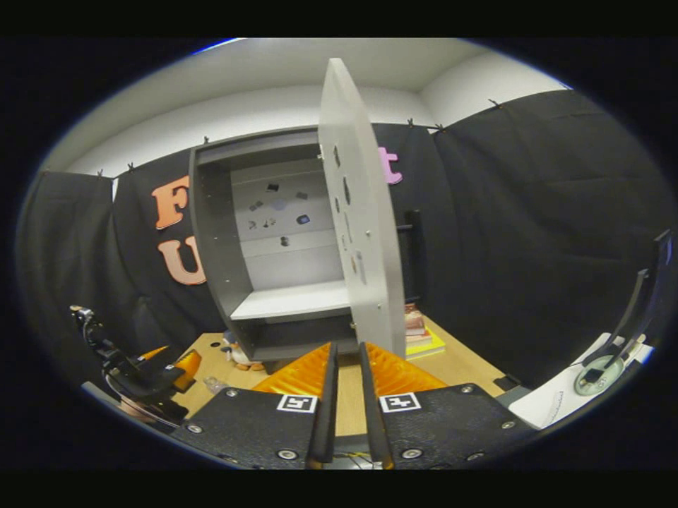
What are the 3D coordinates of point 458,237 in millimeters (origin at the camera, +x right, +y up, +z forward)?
(632, 103, 1059)

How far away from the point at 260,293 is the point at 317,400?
811 millimetres

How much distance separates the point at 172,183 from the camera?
2.899 feet

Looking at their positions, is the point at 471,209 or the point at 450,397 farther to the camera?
the point at 471,209

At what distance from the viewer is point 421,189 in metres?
1.015

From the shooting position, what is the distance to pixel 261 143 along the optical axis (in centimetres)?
58.9

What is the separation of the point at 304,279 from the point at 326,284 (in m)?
0.118

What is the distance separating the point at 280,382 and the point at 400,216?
1.010m

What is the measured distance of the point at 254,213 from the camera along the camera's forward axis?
862 mm

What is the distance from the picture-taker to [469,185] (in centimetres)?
97.3

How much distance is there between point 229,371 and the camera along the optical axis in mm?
651

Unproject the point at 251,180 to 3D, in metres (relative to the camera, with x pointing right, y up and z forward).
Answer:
(-0.369, 0.351, 0.839)

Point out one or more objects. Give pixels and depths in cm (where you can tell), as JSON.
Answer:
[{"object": "table", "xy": [457, 363], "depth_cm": 53.9}, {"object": "cable", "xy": [598, 377]}, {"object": "black door handle", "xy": [413, 254]}]

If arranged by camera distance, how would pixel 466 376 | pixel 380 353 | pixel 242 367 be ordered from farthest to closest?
1. pixel 242 367
2. pixel 466 376
3. pixel 380 353

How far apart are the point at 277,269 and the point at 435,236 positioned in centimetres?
76.5

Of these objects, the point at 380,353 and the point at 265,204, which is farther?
the point at 265,204

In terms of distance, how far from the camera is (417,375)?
3.55 inches

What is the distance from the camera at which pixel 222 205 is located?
692mm
